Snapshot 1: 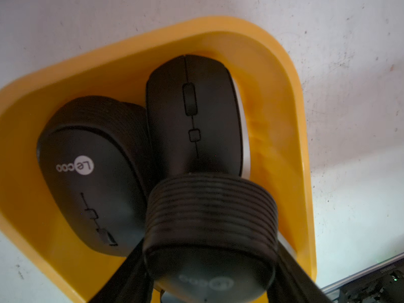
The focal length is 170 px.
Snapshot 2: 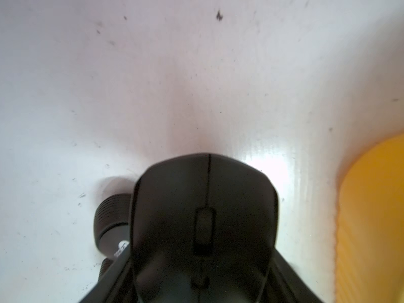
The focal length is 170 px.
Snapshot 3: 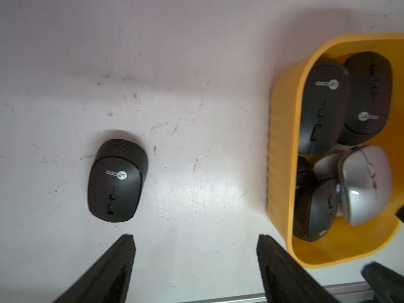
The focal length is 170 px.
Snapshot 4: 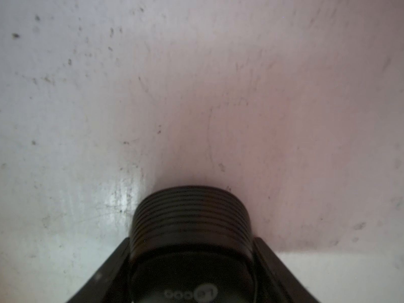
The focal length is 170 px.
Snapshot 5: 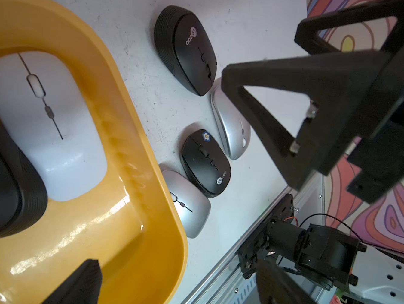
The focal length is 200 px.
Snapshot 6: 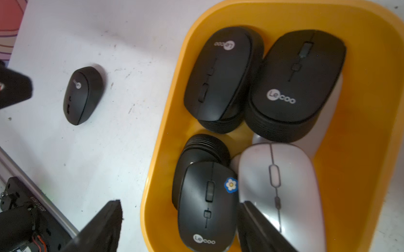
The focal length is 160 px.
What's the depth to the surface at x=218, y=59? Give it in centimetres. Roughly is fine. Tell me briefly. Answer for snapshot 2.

About 10 cm from the camera.

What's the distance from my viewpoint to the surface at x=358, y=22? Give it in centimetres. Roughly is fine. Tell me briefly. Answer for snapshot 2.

Approximately 9 cm.

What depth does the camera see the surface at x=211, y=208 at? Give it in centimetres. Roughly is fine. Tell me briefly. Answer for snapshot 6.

15 cm, roughly.

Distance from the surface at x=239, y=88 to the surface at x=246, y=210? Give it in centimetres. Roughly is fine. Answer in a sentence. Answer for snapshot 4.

It's about 6 cm.

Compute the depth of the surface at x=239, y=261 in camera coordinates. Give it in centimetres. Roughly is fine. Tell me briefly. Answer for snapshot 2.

Approximately 6 cm.

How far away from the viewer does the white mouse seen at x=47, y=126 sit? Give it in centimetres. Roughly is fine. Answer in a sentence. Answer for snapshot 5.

I'd say 13 cm.

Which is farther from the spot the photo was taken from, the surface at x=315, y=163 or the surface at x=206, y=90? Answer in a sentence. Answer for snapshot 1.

The surface at x=315, y=163 is the farther one.

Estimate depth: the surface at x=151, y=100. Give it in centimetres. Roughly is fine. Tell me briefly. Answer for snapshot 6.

23 cm, roughly.

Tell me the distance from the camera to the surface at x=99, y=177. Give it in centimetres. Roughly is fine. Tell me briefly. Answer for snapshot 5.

Approximately 17 cm.

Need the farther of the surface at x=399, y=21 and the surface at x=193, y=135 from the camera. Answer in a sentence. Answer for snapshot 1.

I think the surface at x=399, y=21.

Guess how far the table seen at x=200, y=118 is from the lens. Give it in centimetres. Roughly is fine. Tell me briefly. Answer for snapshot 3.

Depth: 21 cm.

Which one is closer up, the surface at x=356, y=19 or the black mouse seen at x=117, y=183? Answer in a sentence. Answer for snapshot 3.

I'd say the black mouse seen at x=117, y=183.

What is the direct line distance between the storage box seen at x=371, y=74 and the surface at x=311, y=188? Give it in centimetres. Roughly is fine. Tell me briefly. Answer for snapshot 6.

About 9 cm.

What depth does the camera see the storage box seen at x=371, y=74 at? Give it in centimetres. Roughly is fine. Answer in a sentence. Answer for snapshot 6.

It's roughly 14 cm from the lens.

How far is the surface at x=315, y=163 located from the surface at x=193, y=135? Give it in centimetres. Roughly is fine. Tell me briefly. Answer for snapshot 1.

approx 17 cm

